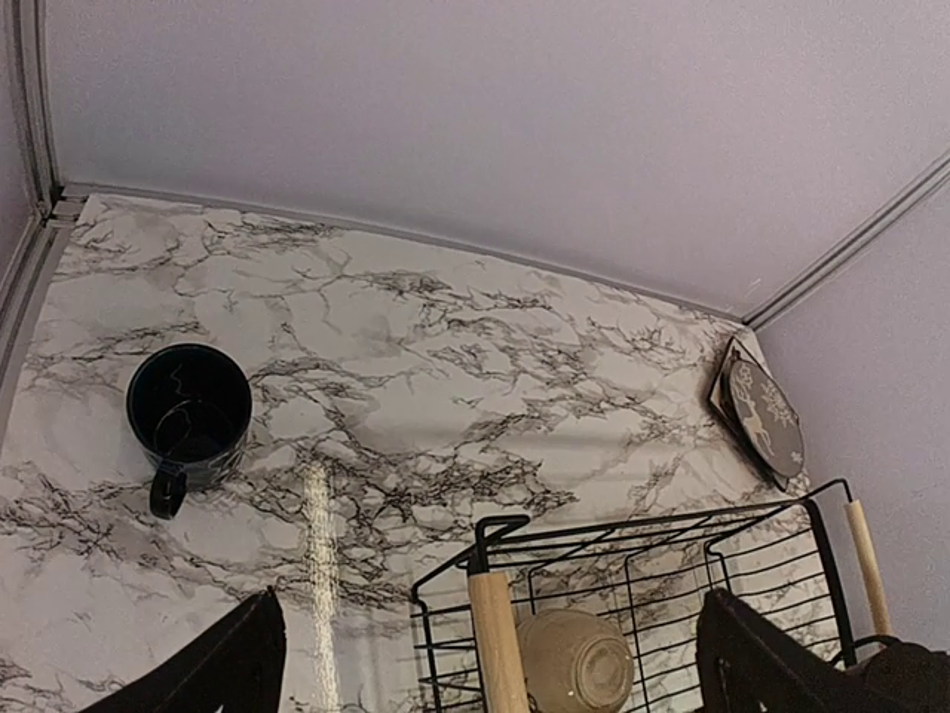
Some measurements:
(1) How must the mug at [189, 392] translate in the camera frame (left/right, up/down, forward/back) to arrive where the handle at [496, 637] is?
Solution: 0.230 m to the right; 0.103 m down; 0.132 m back
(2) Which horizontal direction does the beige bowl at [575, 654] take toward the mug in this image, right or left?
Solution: left
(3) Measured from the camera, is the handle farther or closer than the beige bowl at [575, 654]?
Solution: closer
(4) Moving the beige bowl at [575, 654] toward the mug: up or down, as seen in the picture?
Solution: up
